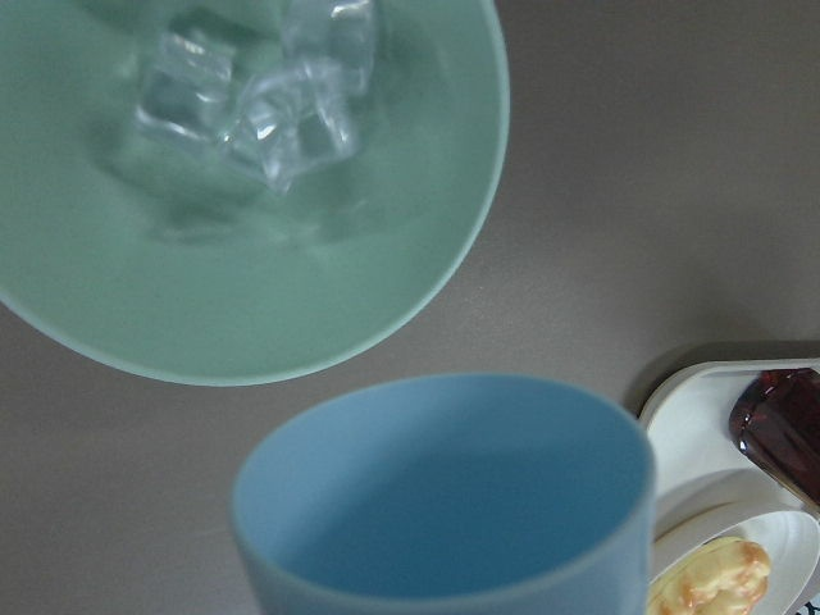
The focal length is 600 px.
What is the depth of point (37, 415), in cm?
22.1
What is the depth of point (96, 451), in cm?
23.6
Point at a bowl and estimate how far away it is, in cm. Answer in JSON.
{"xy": [160, 263], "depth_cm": 20.3}
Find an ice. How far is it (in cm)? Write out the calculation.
Position in the image: (320, 28)
Opposite edges: (283, 48), (374, 48)
Size in pixels = 374 − 283 = 91 px
Real size ≈ 3.1 cm
Depth = focal length × real size ÷ size in pixels = 600 × 3.1 ÷ 91 = 20.4 cm
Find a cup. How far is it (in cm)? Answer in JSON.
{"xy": [351, 505], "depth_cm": 16.4}
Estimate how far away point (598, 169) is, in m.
0.258
